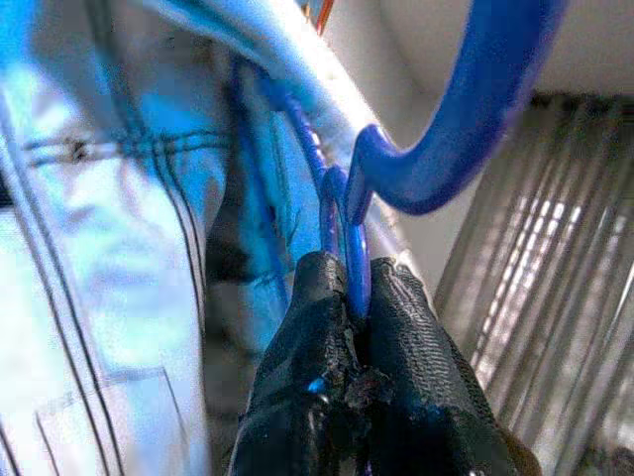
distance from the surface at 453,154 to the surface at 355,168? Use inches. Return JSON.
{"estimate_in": 0.7}
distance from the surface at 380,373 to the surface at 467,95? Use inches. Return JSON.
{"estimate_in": 2.0}
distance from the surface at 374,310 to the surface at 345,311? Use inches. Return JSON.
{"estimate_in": 0.2}
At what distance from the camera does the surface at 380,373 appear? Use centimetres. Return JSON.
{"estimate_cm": 6.2}
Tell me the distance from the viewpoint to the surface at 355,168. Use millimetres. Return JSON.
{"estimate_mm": 73}
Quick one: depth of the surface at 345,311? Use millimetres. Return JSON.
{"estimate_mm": 73}
